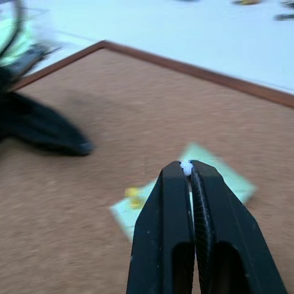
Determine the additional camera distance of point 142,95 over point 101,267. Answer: About 116 millimetres.
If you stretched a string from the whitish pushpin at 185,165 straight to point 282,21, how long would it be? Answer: About 401 millimetres.
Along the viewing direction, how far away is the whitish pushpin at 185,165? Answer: About 94 millimetres.
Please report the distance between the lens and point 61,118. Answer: About 194 millimetres.
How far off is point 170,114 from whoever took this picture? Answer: About 219 millimetres.
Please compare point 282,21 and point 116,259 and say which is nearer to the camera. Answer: Point 116,259.
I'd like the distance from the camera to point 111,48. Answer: About 341 millimetres.
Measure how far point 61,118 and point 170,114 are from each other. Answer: About 92 millimetres.
